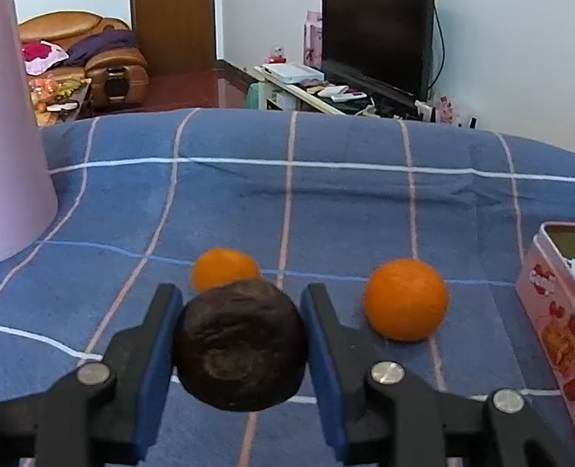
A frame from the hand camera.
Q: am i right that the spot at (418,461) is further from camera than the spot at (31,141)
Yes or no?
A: No
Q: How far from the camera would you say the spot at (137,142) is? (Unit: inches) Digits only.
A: 12.7
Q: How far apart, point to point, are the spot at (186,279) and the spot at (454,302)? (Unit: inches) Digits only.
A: 6.7
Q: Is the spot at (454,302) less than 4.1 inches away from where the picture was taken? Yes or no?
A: No
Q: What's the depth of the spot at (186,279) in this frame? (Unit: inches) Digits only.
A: 9.9
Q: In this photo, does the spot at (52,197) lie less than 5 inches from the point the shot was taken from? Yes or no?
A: No
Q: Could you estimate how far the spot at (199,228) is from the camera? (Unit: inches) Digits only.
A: 11.4
